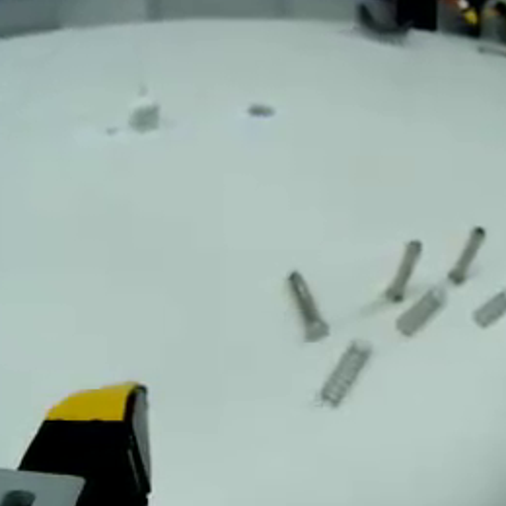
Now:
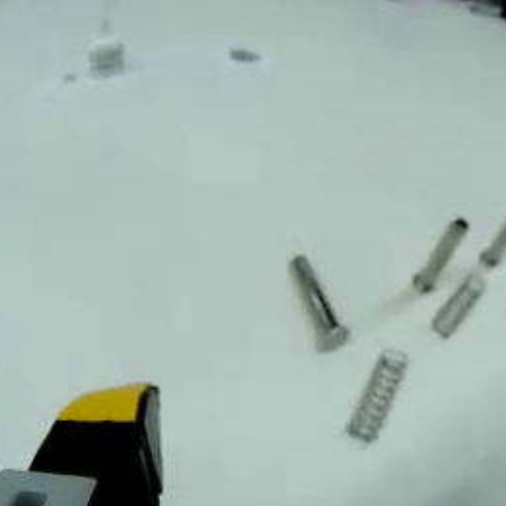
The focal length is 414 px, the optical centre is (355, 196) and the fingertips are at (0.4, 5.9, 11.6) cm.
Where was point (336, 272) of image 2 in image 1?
[324, 285]
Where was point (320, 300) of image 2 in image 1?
[307, 304]
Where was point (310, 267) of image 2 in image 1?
[302, 281]
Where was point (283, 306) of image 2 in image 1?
[279, 310]
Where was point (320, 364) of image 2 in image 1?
[302, 355]
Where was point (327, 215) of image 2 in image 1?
[321, 242]
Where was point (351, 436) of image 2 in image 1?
[320, 403]
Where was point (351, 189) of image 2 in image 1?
[343, 222]
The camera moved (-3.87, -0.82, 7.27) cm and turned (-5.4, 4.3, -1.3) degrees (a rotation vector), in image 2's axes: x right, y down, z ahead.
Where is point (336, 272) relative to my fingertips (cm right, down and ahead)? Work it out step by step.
In image 1: (324, 285)
Lens distortion: small
Corrected for the turn = (324, 285) rotated by (5.4, -4.3, 1.3) degrees = (292, 244)
Shift in x = 292 - 336 = -44 px
Pixels from centre = 292 - 355 = -63 px
Depth = (focal length * move right - pixels from centre * move ahead) / shift = (414 * (-3.87) - (-63) * 7.27) / (-44) = (-1602.18 - (-458.01)) / (-44) = -1144.17 / (-44) = 26.0 cm
Right of the camera = (x - centre x) * depth / focal length = (336 - 355) * 26.0 / 414 = -1.2 cm
Down from the camera = (y - centre y) * depth / focal length = (272 - 196) * 26.0 / 414 = 4.8 cm
Offset = (right, down, depth) - fingertips = (-1.2, 4.8, 26.0) - (0.4, 5.9, 11.6) = (-1.6, -1.1, 14.4) cm
Is that point where the fingertips would close? no
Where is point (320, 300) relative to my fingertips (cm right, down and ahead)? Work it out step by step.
In image 1: (307, 304)
Lens distortion: small
Corrected for the turn = (307, 304) rotated by (5.4, -4.3, 1.3) degrees = (274, 263)
Shift in x = 274 - 320 = -46 px
Pixels from centre = 274 - 355 = -81 px
Depth = (focal length * move right - pixels from centre * move ahead) / shift = (414 * (-3.87) - (-81) * 7.27) / (-46) = (-1602.18 - (-588.87)) / (-46) = -1013.31 / (-46) = 22.0 cm
Right of the camera = (x - centre x) * depth / focal length = (320 - 355) * 22.0 / 414 = -1.9 cm
Down from the camera = (y - centre y) * depth / focal length = (300 - 196) * 22.0 / 414 = 5.5 cm
Offset = (right, down, depth) - fingertips = (-1.9, 5.5, 22.0) - (0.4, 5.9, 11.6) = (-2.3, -0.4, 10.4) cm
Is that point where the fingertips would close? no
